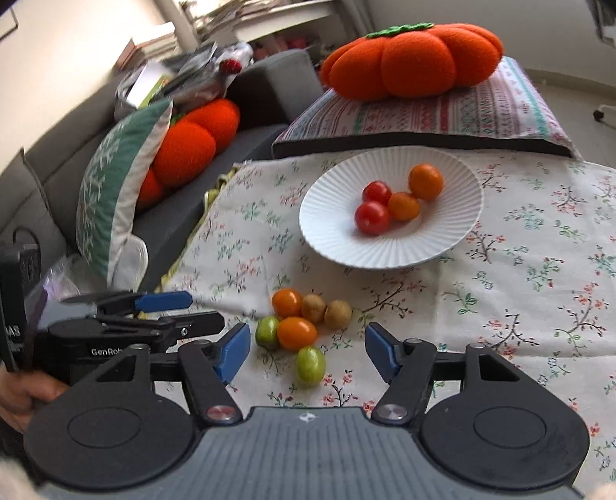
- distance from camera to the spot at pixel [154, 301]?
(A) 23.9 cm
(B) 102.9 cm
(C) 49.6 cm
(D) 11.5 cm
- A
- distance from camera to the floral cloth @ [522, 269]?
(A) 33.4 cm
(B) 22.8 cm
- B
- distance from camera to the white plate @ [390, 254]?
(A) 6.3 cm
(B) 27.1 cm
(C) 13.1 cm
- B
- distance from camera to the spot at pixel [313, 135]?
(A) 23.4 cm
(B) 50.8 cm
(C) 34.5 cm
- B
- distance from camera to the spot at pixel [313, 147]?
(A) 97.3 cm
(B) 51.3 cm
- B
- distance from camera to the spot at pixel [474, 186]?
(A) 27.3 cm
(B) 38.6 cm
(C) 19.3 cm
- A
